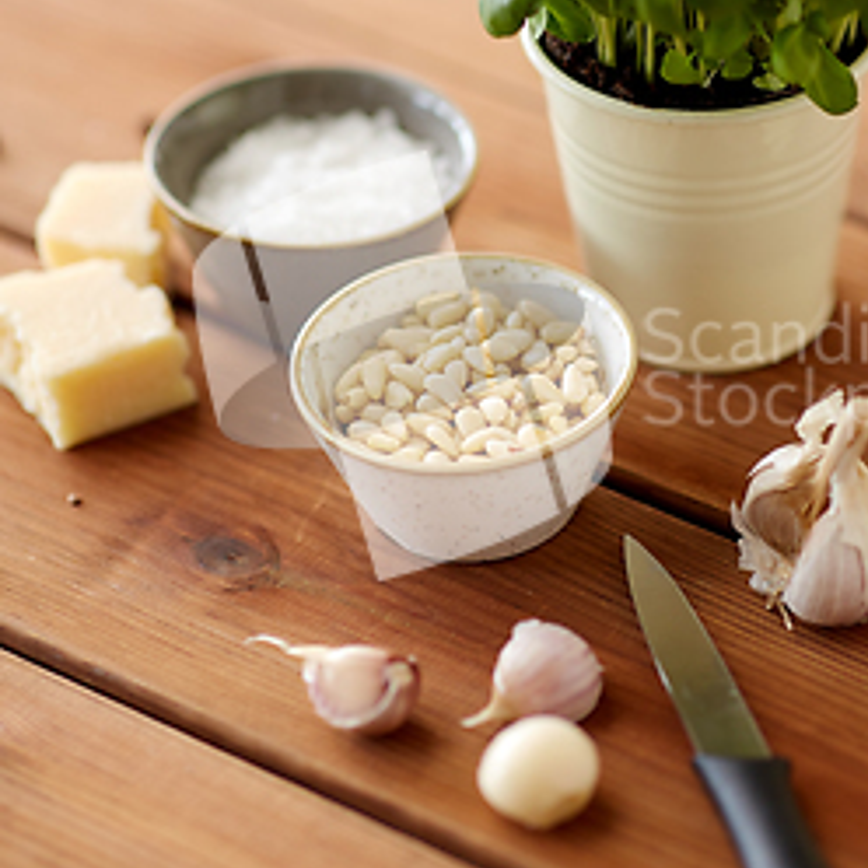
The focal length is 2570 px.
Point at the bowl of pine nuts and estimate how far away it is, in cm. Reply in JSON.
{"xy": [467, 397], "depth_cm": 75.2}
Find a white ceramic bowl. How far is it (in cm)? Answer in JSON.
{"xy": [467, 488], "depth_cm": 72.2}
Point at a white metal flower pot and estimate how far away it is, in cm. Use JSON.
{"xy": [705, 218], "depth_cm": 78.1}
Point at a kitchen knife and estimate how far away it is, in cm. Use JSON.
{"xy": [785, 859], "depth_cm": 65.6}
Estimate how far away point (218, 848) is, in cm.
68.1
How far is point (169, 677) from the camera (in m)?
0.724
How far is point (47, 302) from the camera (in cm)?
81.0
